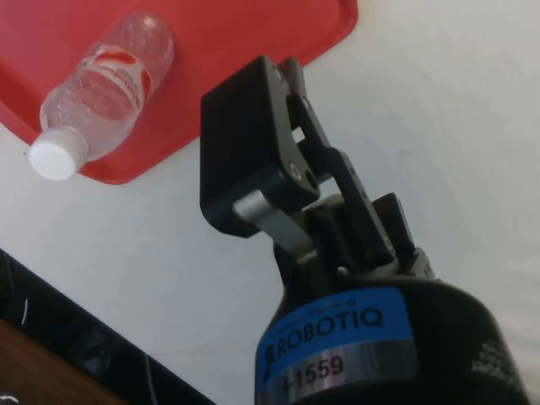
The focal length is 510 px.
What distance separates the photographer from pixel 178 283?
74.2 cm

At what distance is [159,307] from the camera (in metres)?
0.778

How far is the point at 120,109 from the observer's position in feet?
1.237

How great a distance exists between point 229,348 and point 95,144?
541 mm

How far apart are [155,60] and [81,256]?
0.370 m

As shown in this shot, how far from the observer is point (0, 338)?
0.905 m

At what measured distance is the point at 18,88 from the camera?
0.552 meters

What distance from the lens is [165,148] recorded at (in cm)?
58.3

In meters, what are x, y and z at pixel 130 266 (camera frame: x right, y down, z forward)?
(-0.198, 0.076, 0.724)

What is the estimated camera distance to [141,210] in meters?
0.658

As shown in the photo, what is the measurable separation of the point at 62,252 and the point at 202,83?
34.0cm

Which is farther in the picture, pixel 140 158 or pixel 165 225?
pixel 165 225

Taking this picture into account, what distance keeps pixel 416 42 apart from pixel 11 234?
56.5cm

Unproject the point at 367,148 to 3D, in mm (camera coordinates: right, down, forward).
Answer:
(108, -72, 578)

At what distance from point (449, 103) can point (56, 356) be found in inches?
31.43

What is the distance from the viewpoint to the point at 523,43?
495mm

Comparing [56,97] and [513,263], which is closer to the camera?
[56,97]

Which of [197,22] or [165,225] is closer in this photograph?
[197,22]

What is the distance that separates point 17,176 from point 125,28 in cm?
28.1

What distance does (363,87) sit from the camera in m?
0.533

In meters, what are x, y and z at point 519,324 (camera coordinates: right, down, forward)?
(0.357, 0.162, 0.745)

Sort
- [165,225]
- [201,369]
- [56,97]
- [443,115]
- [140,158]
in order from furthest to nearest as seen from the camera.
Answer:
[201,369] → [165,225] → [140,158] → [443,115] → [56,97]

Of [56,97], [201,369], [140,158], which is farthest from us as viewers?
[201,369]
